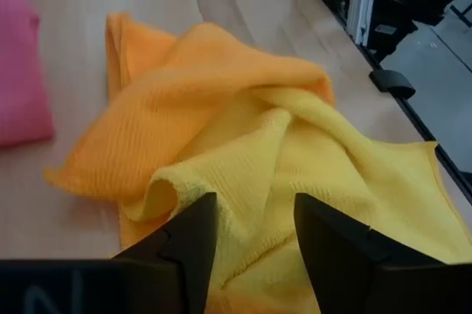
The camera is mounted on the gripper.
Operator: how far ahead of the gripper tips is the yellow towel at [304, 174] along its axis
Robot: About 2.9 cm
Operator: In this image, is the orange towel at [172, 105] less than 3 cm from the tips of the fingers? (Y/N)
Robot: N
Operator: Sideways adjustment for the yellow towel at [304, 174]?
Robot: 2.3 cm right
